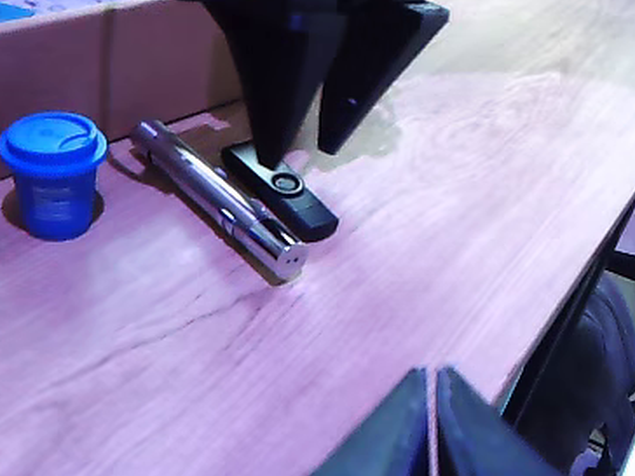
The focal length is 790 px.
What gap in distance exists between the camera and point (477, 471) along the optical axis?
0.093m

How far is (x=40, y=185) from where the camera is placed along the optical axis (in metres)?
0.306

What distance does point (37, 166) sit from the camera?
0.300m

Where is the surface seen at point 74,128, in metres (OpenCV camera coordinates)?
(-0.092, -0.042, 0.315)

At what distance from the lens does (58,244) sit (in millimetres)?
326

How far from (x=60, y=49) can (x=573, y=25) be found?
0.418 metres

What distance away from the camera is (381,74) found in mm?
356

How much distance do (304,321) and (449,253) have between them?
83 mm

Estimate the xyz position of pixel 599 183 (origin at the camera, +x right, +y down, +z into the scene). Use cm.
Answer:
(15.6, -3.0, 42.2)

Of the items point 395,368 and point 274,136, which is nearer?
point 395,368

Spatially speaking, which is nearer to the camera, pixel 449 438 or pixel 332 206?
pixel 449 438

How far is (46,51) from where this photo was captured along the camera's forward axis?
1.085ft

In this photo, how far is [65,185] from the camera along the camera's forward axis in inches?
12.14

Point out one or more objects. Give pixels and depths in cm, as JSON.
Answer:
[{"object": "cardboard box", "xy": [11, 89], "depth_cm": 33.1}, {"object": "USB drive", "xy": [283, 187], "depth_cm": 36.1}]

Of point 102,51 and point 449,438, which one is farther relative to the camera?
point 102,51

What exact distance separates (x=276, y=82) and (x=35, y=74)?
0.096 meters

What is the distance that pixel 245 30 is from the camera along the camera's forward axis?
0.317 m
